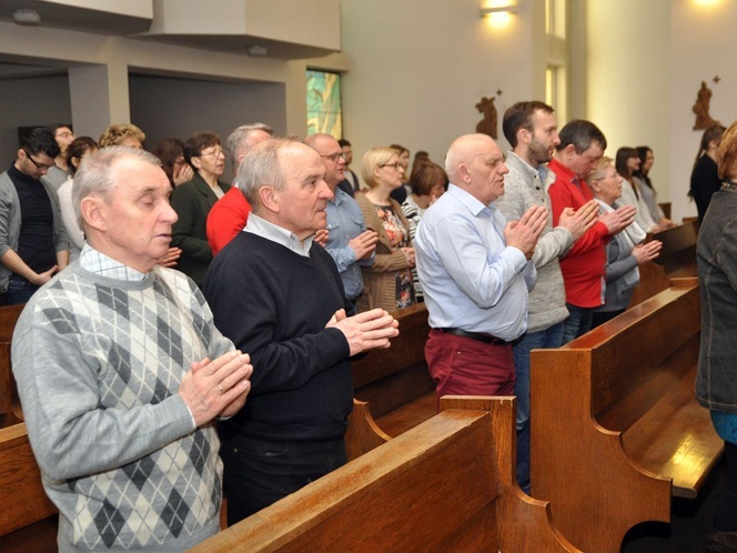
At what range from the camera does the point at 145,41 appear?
9747 millimetres

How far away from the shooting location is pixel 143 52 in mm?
9731

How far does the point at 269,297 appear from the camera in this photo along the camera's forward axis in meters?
2.10

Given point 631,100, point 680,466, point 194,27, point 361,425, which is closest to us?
point 361,425

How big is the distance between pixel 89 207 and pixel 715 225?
1751mm

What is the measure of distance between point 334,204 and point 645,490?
1762 millimetres

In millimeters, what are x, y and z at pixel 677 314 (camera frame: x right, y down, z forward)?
(1376, 170, 4031)

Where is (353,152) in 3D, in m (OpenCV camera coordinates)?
(-0.22, -1.80, 13.25)

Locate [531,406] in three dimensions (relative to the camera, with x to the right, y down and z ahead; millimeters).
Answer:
(540, 433, 3014)

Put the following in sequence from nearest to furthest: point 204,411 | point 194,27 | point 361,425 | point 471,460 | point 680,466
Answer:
point 204,411, point 471,460, point 361,425, point 680,466, point 194,27

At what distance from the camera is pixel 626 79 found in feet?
47.3

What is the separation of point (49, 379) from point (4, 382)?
1498 mm

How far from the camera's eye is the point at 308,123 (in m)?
12.5

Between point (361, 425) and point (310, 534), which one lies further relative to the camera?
point (361, 425)

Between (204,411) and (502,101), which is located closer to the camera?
(204,411)

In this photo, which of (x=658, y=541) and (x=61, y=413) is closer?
(x=61, y=413)

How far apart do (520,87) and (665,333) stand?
862cm

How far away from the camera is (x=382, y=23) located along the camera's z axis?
1270cm

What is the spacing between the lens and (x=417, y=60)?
41.2 feet

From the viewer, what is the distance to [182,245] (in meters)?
4.21

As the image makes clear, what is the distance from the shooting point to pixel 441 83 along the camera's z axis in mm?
12448

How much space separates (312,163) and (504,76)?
10241 mm

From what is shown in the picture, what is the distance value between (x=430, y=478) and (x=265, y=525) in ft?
1.52
